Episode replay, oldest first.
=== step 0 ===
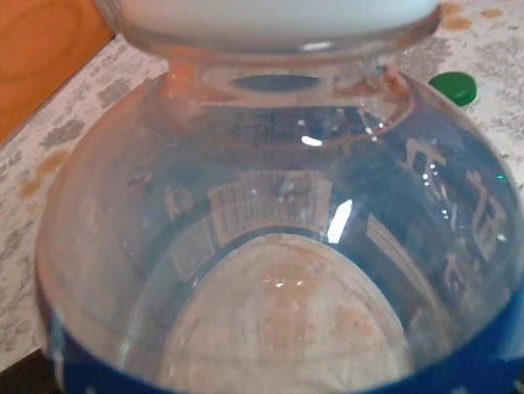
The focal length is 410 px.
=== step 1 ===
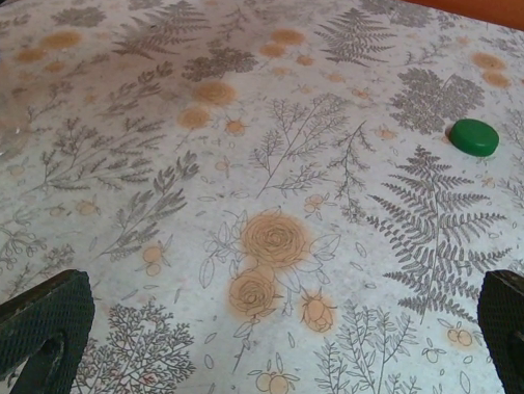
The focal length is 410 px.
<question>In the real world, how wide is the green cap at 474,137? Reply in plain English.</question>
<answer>I'd put it at 4.1 centimetres.</answer>
